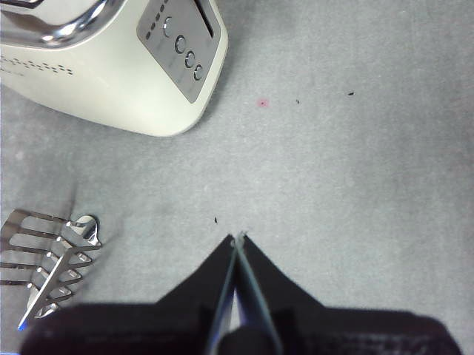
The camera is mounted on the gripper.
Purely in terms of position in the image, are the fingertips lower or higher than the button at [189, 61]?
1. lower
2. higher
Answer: 1
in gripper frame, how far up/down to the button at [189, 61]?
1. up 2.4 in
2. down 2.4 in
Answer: 1
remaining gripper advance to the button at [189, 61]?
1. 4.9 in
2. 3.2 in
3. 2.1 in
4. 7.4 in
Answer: 4
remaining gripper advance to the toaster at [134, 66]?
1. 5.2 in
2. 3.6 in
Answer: 1
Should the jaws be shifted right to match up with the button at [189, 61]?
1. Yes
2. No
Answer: 2
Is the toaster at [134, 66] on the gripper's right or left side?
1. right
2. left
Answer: 2
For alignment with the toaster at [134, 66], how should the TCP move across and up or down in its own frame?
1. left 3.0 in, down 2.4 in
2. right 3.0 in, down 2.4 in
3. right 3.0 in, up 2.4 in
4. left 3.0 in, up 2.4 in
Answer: 4
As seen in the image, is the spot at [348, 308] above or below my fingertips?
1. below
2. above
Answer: 1
